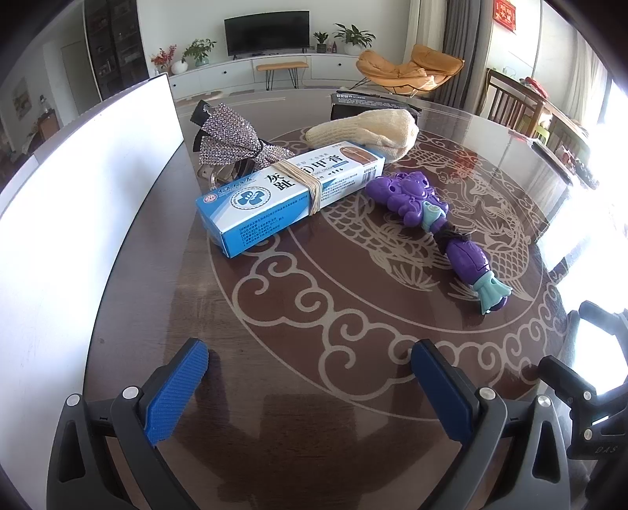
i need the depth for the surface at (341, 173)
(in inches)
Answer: 5.5
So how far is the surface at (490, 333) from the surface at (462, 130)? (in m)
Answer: 0.362
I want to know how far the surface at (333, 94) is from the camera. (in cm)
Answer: 23.8
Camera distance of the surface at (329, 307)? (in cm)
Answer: 11.6
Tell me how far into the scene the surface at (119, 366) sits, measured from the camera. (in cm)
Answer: 9.6
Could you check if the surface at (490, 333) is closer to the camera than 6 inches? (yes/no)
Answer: yes
